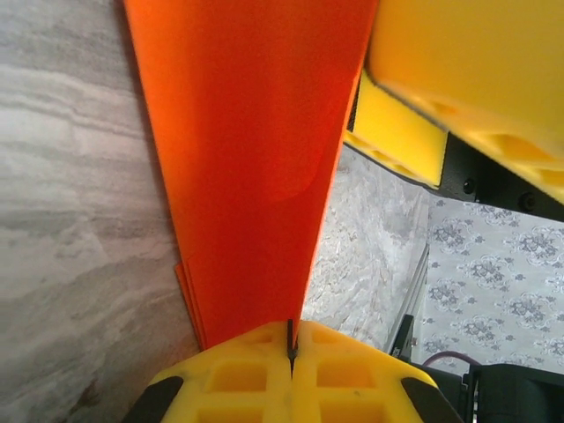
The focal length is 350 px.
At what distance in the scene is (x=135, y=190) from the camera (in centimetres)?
6.5

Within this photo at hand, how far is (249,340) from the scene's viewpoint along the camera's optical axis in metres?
0.077

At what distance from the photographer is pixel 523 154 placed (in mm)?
63

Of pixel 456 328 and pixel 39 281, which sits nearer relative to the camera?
pixel 39 281

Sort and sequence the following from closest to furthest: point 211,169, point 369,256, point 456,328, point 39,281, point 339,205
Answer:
point 39,281 < point 211,169 < point 339,205 < point 369,256 < point 456,328

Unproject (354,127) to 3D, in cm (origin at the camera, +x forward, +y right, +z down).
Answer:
(10.6, 2.1, -2.6)

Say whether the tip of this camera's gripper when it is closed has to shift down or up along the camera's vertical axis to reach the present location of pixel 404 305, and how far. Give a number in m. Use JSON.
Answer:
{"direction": "down", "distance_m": 0.076}

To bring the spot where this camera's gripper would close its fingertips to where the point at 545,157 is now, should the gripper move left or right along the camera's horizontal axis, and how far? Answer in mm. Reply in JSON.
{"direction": "right", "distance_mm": 43}

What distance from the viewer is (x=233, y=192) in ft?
0.269

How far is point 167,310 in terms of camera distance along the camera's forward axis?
75 mm

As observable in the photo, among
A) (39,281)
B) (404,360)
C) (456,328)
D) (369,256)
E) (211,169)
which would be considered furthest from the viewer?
(456,328)

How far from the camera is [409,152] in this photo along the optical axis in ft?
0.378

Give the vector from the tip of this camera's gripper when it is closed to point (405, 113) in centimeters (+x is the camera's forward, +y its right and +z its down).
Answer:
(1.9, 3.7, -6.7)

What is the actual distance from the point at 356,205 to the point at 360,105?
9.4 centimetres

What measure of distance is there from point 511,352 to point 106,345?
72.3 cm

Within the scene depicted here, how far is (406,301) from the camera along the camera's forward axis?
42.3cm

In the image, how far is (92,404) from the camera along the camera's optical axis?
61mm

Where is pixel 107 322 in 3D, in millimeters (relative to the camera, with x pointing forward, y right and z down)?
(62, -33, 20)

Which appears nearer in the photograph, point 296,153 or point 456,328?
point 296,153

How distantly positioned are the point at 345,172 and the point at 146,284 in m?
0.121

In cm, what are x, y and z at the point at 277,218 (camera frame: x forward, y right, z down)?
(8.7, -0.2, 0.2)

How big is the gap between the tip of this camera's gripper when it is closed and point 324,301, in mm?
73

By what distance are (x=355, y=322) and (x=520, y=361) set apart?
1.838ft

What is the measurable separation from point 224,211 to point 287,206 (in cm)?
1.6

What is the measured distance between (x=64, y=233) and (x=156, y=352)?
3.4cm

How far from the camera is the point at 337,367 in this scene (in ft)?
0.230

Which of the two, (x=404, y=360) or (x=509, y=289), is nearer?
(x=404, y=360)
